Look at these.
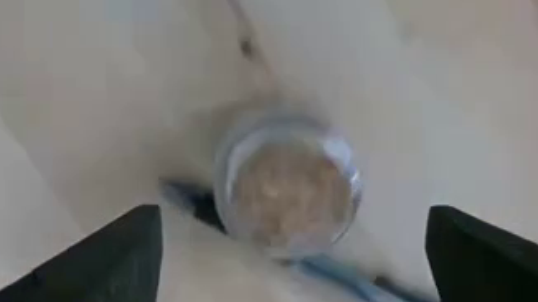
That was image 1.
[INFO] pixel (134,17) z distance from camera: 17.9 cm
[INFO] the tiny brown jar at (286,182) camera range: 18.7 cm
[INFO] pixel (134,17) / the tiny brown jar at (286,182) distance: 7.7 cm
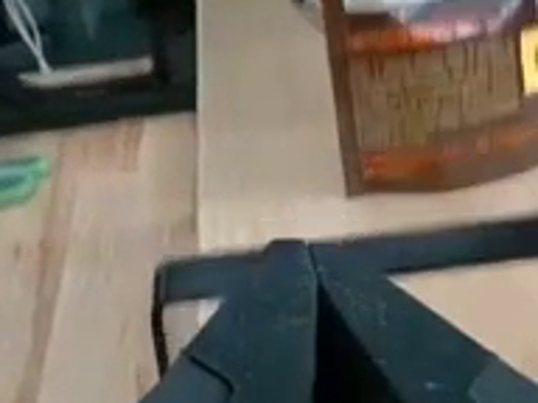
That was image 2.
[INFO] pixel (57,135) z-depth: 73.6 cm
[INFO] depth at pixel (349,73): 23.0 cm
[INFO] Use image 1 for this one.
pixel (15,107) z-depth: 18.3 cm
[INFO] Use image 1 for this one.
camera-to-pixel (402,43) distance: 18.7 cm
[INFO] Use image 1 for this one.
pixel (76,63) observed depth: 18.1 cm
